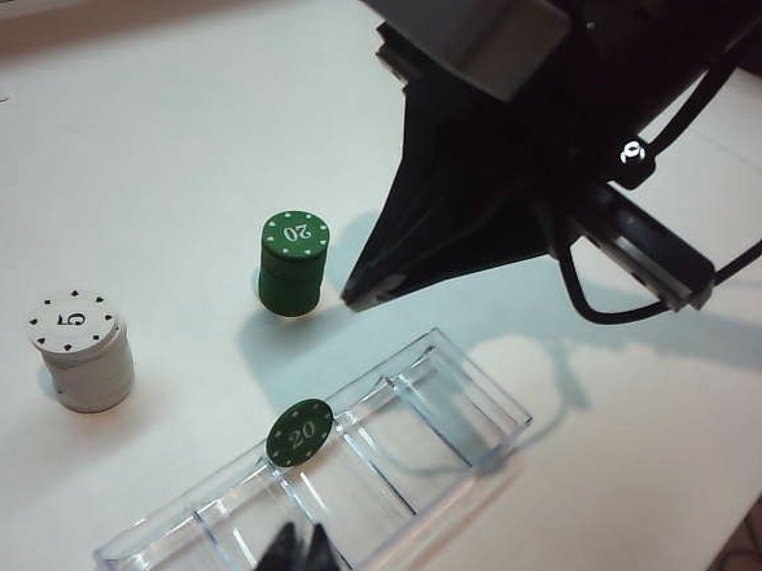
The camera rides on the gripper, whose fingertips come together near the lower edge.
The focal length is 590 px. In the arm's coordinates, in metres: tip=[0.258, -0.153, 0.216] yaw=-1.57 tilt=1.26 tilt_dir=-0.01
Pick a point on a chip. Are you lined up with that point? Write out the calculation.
Chip: pixel (298, 433)
Spot straight below the gripper: below the image
Offset right in the image ~ -0.013 m
Offset up in the image ~ 0.114 m
Image right, in the arm's axes = (cos(yaw), sin(yaw)) = (cos(-1.57), sin(-1.57)) = (0.001, -1.000)
Image up, in the arm's axes = (-sin(yaw), cos(yaw)) = (1.000, 0.001)
Move = offset right * image right + offset up * image up = -0.013 * (0.001, -1.000) + 0.114 * (1.000, 0.001) = (0.114, 0.013) m
New position = tip + move = (0.258, -0.153) + (0.114, 0.013) = (0.372, -0.140) m
Length of the move = sqrt(0.114**2 + 0.013**2) = 0.115 m
Lined up (within 0.02 m)? 0.115 >= 0.02, so no
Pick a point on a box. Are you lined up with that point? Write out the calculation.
Box: pixel (451, 403)
Spot straight below the gripper: below the image
Offset right in the image ~ 0.071 m
Offset up in the image ~ 0.156 m
Image right, in the arm's axes = (cos(yaw), sin(yaw)) = (cos(-1.57), sin(-1.57)) = (0.001, -1.000)
Image up, in the arm's axes = (-sin(yaw), cos(yaw)) = (1.000, 0.001)
Move = offset right * image right + offset up * image up = 0.071 * (0.001, -1.000) + 0.156 * (1.000, 0.001) = (0.156, -0.071) m
New position = tip + move = (0.258, -0.153) + (0.156, -0.071) = (0.414, -0.224) m
Length of the move = sqrt(0.156**2 + (-0.071)**2) = 0.171 m
Lined up (within 0.02 m)? 0.171 >= 0.02, so no
